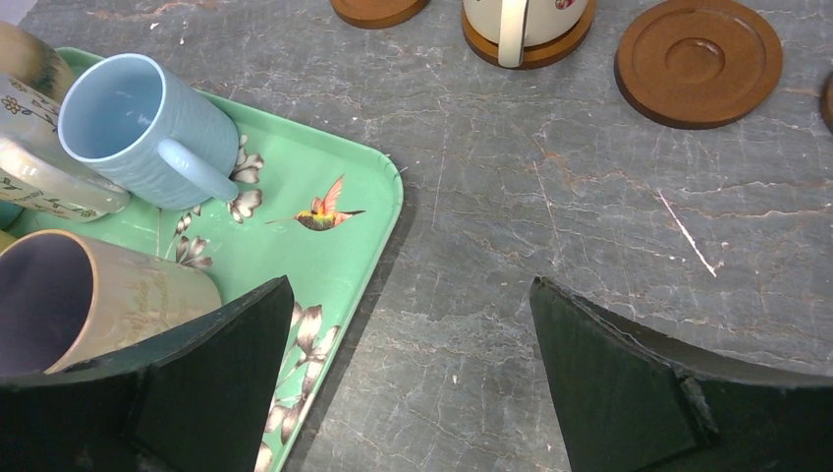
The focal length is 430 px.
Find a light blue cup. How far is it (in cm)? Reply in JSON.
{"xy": [114, 122], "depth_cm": 34.6}
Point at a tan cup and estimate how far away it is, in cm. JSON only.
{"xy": [77, 302], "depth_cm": 28.8}
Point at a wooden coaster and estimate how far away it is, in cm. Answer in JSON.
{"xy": [698, 63], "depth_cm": 31.5}
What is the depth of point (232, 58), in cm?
41.6
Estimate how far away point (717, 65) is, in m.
0.312
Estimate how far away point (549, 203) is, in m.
0.315
